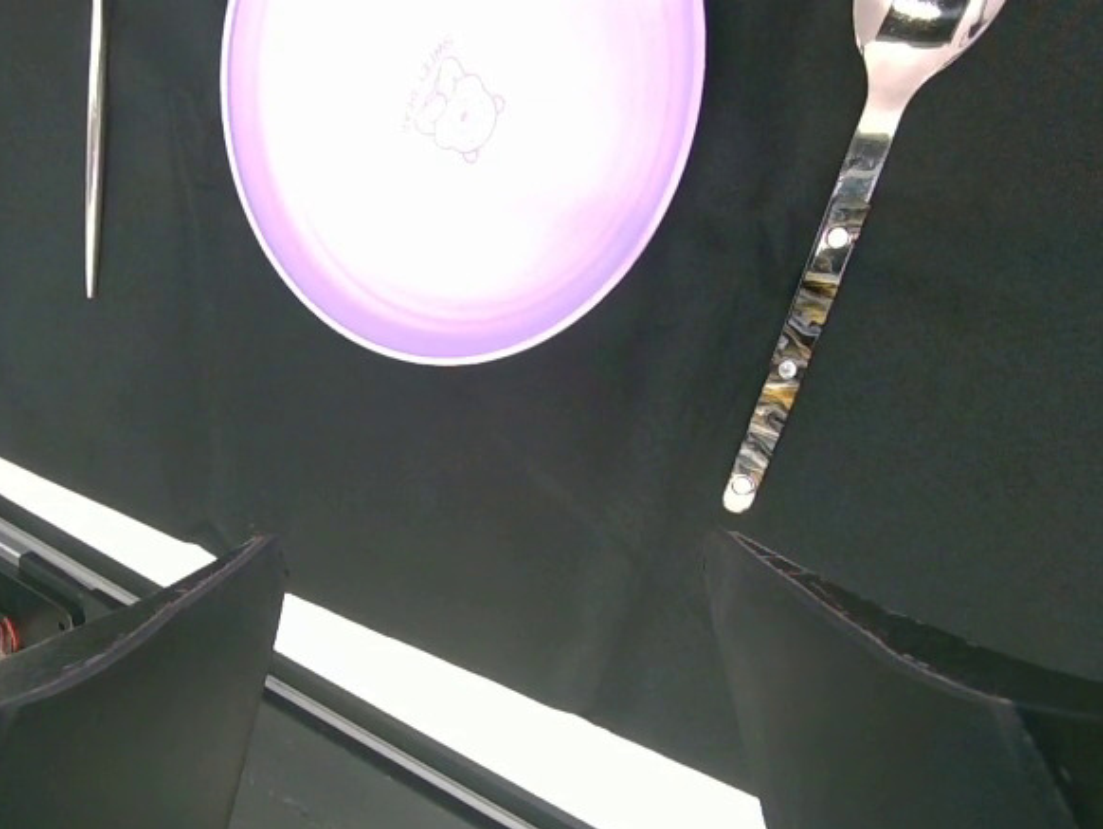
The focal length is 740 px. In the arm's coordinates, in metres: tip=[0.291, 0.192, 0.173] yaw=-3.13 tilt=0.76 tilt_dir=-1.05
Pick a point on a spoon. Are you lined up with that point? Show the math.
Spoon: pixel (906, 38)
Going straight down, the gripper lands at: (667, 422)
Gap right in the image ≈ 0.069 m
Gap up in the image ≈ 0.124 m
Image right, in the arm's axes = (cos(yaw), sin(yaw)) = (cos(-3.13), sin(-3.13)) = (-1.000, -0.012)
Image up, in the arm's axes = (-sin(yaw), cos(yaw)) = (0.012, -1.000)
Move = gap right * image right + gap up * image up = 0.069 * (-1.000, -0.012) + 0.124 * (0.012, -1.000) = (-0.068, -0.125) m
Goal = tip + move = (0.291, 0.192) + (-0.068, -0.125) = (0.223, 0.067) m
Length of the move = sqrt((-0.068)^2 + (-0.125)^2) = 0.142 m
Lined up (within 0.02 m)? 0.142 >= 0.02, so no
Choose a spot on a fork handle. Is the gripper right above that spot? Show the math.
Fork handle: pixel (872, 137)
Going straight down, the gripper lands at: (667, 422)
Gap right in the image ≈ 0.063 m
Gap up in the image ≈ 0.098 m
Image right, in the arm's axes = (cos(yaw), sin(yaw)) = (cos(-3.13), sin(-3.13)) = (-1.000, -0.012)
Image up, in the arm's axes = (-sin(yaw), cos(yaw)) = (0.012, -1.000)
Move = gap right * image right + gap up * image up = 0.063 * (-1.000, -0.012) + 0.098 * (0.012, -1.000) = (-0.062, -0.099) m
Goal = tip + move = (0.291, 0.192) + (-0.062, -0.099) = (0.229, 0.093) m
Length of the move = sqrt((-0.062)^2 + (-0.099)^2) = 0.117 m
Lined up (within 0.02 m)? 0.117 >= 0.02, so no
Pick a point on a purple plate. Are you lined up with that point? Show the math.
Purple plate: pixel (455, 169)
Going straight down, the gripper lands at: (667, 422)
Gap right in the image ≈ -0.088 m
Gap up in the image ≈ 0.098 m
Image right, in the arm's axes = (cos(yaw), sin(yaw)) = (cos(-3.13), sin(-3.13)) = (-1.000, -0.012)
Image up, in the arm's axes = (-sin(yaw), cos(yaw)) = (0.012, -1.000)
Move = gap right * image right + gap up * image up = -0.088 * (-1.000, -0.012) + 0.098 * (0.012, -1.000) = (0.089, -0.097) m
Goal = tip + move = (0.291, 0.192) + (0.089, -0.097) = (0.380, 0.095) m
Length of the move = sqrt(0.089^2 + (-0.097)^2) = 0.132 m
Lined up (within 0.02 m)? 0.132 >= 0.02, so no
